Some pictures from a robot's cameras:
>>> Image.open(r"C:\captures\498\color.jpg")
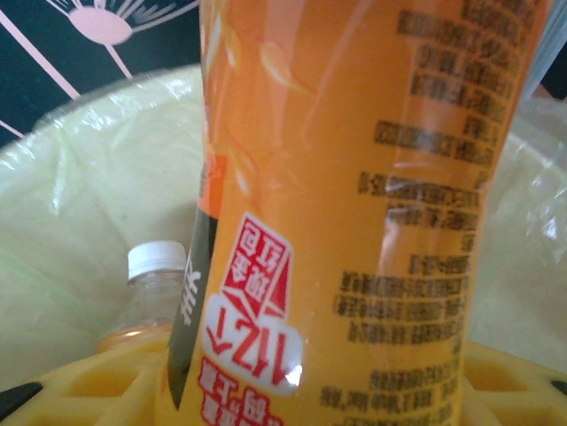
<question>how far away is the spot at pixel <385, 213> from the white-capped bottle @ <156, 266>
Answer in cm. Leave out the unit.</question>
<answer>15.5</answer>
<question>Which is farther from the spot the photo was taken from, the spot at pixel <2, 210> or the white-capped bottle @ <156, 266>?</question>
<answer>white-capped bottle @ <156, 266></answer>
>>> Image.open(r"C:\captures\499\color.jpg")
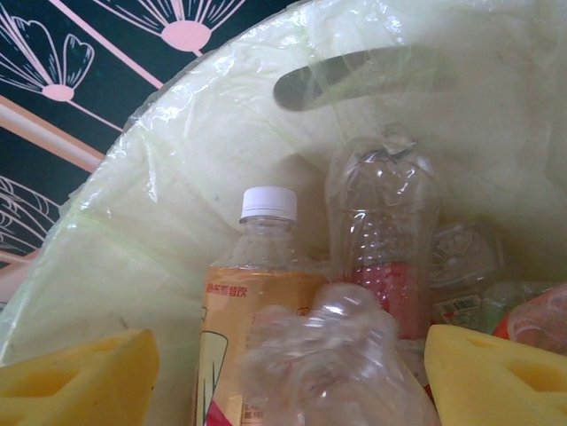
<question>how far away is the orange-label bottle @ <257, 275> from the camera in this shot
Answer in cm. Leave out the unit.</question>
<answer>16.1</answer>
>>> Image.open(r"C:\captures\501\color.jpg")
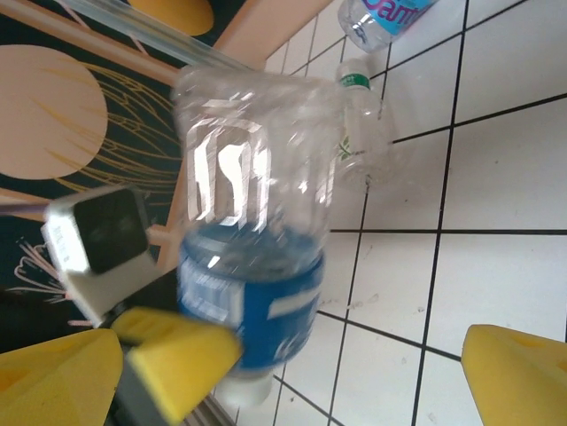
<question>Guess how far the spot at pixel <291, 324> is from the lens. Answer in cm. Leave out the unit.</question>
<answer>14.2</answer>
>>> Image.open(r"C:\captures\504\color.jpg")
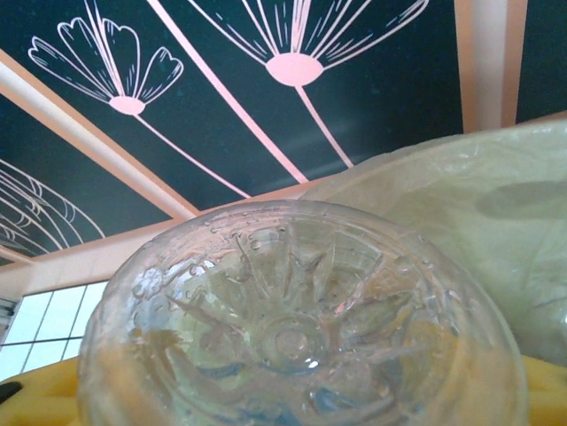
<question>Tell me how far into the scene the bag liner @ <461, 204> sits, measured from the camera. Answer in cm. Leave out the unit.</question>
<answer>13.6</answer>
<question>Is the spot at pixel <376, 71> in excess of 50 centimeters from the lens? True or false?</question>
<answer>False.</answer>
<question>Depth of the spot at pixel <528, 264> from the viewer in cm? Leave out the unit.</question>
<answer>15.8</answer>
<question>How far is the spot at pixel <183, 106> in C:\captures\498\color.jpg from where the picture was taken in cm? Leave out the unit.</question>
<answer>15.8</answer>
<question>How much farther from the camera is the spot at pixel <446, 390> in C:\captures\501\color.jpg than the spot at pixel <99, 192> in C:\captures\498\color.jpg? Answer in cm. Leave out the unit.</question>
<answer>9.9</answer>
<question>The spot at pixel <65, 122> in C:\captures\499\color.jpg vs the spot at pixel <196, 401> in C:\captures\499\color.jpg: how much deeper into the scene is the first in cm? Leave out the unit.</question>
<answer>22.3</answer>
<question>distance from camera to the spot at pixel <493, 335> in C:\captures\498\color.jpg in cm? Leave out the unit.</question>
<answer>15.9</answer>
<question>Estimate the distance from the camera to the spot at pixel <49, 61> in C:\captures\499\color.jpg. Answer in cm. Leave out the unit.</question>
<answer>32.2</answer>
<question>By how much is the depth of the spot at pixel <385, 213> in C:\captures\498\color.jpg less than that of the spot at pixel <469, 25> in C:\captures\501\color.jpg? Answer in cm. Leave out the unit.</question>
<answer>28.3</answer>
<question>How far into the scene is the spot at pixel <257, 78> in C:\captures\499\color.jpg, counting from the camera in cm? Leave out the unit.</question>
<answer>17.1</answer>
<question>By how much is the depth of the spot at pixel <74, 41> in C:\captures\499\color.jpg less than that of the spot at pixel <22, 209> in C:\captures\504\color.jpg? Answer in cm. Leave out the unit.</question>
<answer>14.4</answer>
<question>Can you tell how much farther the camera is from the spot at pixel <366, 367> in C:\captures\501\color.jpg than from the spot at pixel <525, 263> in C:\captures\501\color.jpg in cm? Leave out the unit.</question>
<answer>9.7</answer>
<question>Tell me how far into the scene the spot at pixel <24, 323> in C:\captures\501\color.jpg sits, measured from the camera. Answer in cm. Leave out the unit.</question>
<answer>21.0</answer>
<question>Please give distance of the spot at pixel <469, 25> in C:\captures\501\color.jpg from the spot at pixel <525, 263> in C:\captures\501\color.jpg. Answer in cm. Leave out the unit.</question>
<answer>23.6</answer>
